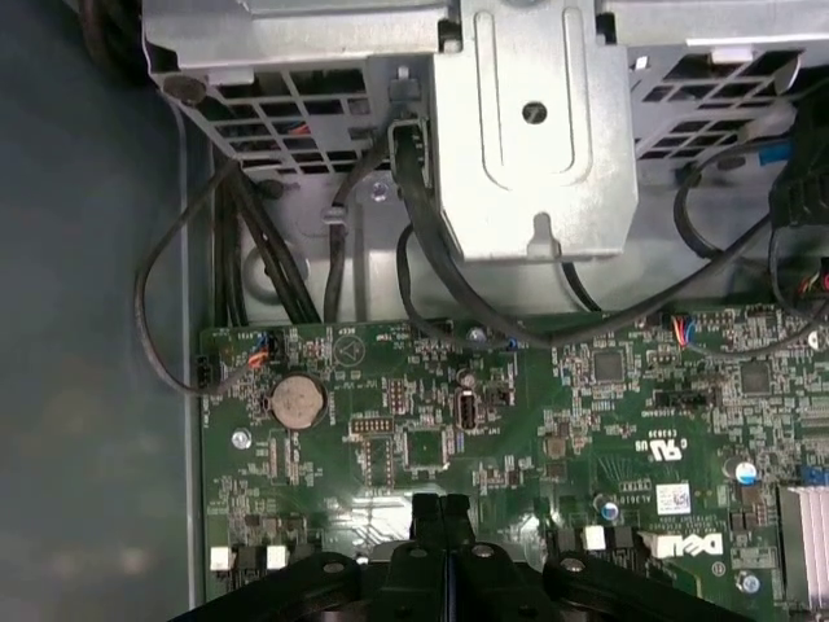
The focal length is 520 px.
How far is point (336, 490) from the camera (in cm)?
20.1
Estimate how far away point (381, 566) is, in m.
0.114
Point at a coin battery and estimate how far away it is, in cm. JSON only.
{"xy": [294, 401], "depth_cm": 19.7}
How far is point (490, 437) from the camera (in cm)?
20.2
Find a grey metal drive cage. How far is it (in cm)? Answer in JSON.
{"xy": [531, 128], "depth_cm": 12.5}
